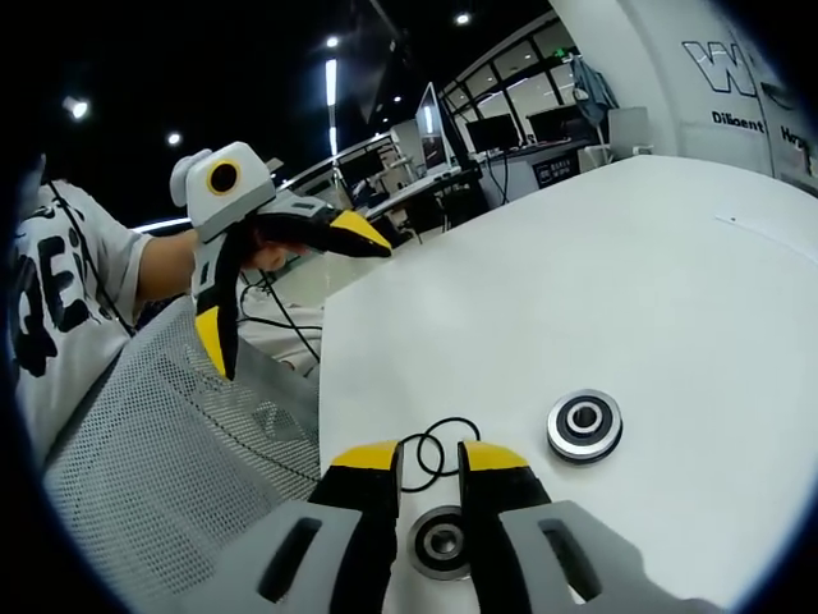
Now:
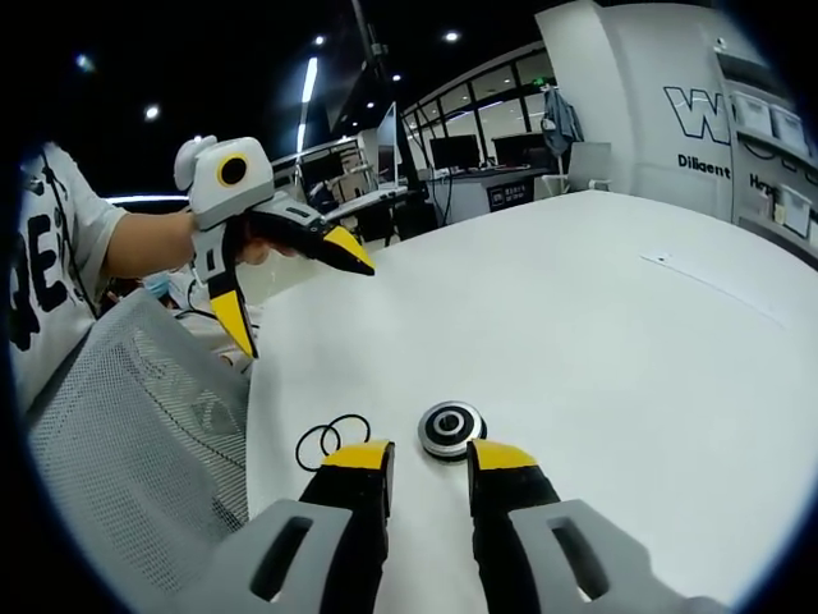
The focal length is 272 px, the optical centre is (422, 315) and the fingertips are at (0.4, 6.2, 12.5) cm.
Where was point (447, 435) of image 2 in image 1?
[584, 432]
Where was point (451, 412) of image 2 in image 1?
[586, 404]
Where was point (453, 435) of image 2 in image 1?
[590, 432]
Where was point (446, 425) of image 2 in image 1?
[581, 420]
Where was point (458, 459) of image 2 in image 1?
[596, 460]
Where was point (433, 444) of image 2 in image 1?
[566, 444]
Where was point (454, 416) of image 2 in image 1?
[590, 408]
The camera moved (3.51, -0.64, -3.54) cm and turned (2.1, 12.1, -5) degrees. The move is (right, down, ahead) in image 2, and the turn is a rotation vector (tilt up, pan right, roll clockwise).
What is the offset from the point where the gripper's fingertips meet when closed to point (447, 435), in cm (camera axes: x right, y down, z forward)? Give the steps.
Same point in image 1: (584, 432)
Lens distortion: too large to triangulate
Depth ≈ 15.3 cm
Right of the camera ≈ 1.6 cm
Down from the camera ≈ 7.3 cm
From the fingertips = (right, down, depth) - fingertips = (1.6, 7.3, 15.3) - (0.4, 6.2, 12.5) = (1.2, 1.1, 2.8) cm
Between the fingers? no
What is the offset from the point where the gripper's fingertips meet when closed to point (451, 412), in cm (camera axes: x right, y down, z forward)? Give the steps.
Same point in image 1: (586, 404)
Lens distortion: too large to triangulate
Depth ≈ 16.8 cm
Right of the camera ≈ 1.9 cm
Down from the camera ≈ 6.3 cm
From the fingertips = (right, down, depth) - fingertips = (1.9, 6.3, 16.8) - (0.4, 6.2, 12.5) = (1.5, 0.1, 4.3) cm
Between the fingers? no
